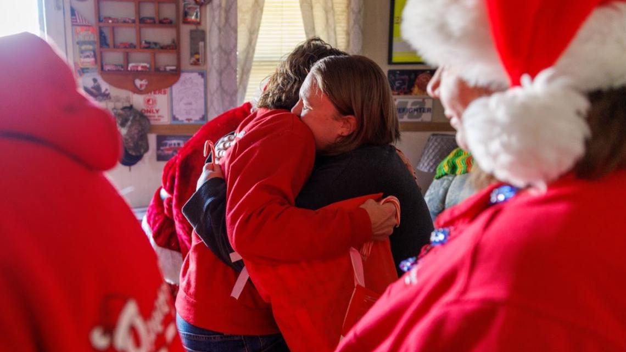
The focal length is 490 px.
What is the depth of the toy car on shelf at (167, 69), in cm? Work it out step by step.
Edges: (156, 68), (177, 68)
Actual span ≈ 12.6 cm
Span in pixels = 177 − 156 = 21 px
Depth = focal length × actual span ÷ span in pixels = 490 × 12.6 ÷ 21 = 294.0 cm
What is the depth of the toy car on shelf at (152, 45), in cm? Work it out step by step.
Edges: (141, 44), (160, 46)
Actual span ≈ 11.4 cm
Span in pixels = √((160 − 141)² + (46 − 44)²) = 19 px
Depth = focal length × actual span ÷ span in pixels = 490 × 11.4 ÷ 19 = 294.0 cm
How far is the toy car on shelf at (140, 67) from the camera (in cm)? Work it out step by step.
Edges: (127, 66), (150, 66)
Actual span ≈ 13.2 cm
Span in pixels = 150 − 127 = 23 px
Depth = focal length × actual span ÷ span in pixels = 490 × 13.2 ÷ 23 = 281.2 cm
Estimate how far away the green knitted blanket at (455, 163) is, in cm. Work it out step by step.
Edges: (437, 166), (472, 166)
Actual span ≈ 21.2 cm
Span in pixels = 472 − 437 = 35 px
Depth = focal length × actual span ÷ span in pixels = 490 × 21.2 ÷ 35 = 296.8 cm
